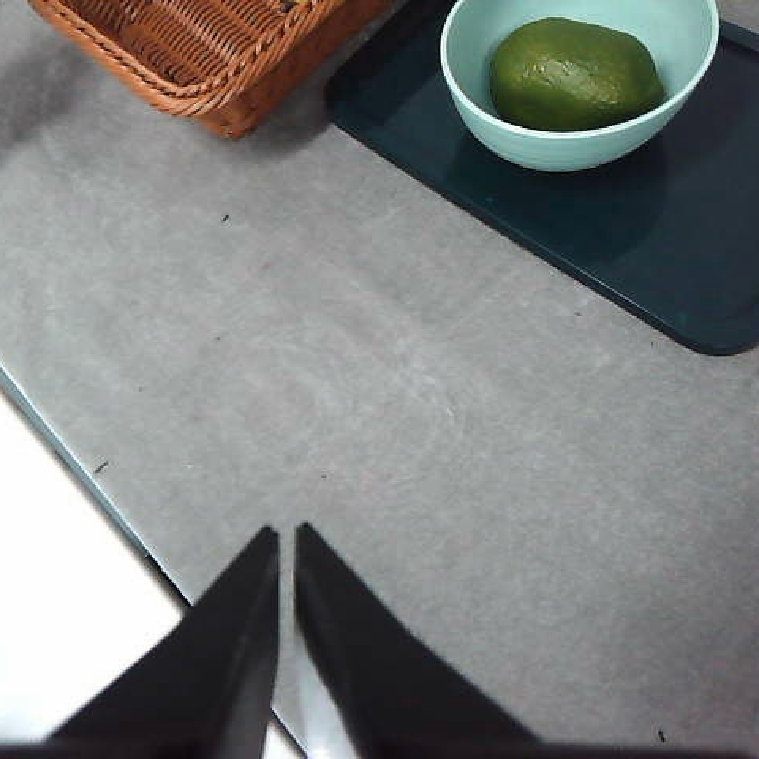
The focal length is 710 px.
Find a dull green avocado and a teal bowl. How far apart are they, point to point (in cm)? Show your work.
Dull green avocado: pixel (574, 75), depth ~ 32.4 cm
Teal bowl: pixel (555, 151), depth ~ 31.8 cm
Gap in the image plane ~ 3.8 cm
Depth gap = 32.4 - 31.8 = 0.6 cm
Total distance = sqrt(gap in the image plane**2 + depth gap**2) = sqrt(3.8**2 + 0.6**2) = 3.8 cm
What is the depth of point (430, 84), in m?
0.41
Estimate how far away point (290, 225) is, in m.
0.40
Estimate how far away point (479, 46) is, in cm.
36.2
